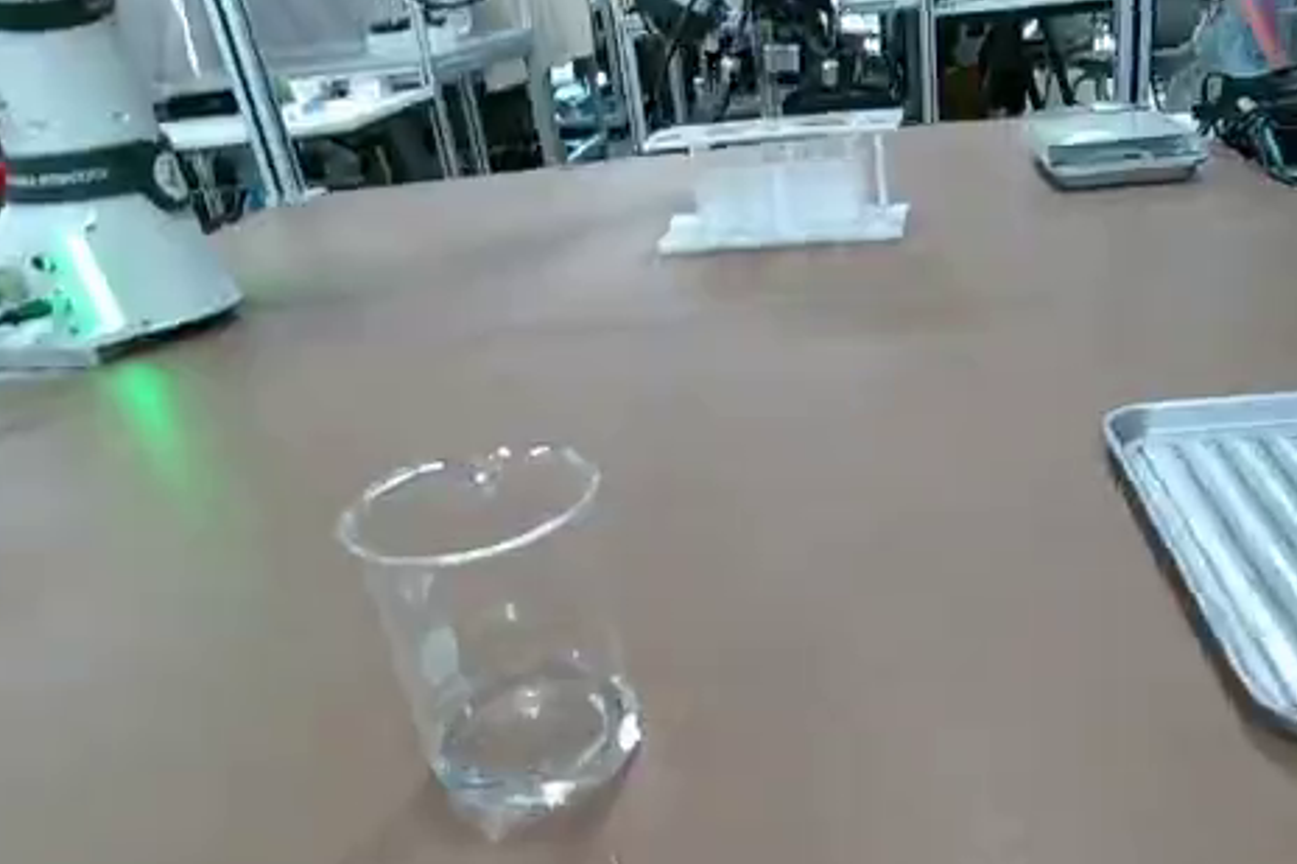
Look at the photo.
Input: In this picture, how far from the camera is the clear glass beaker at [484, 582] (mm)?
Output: 307 mm
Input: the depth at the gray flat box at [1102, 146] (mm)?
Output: 1072 mm
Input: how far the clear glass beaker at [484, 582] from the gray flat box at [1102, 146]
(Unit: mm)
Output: 951 mm
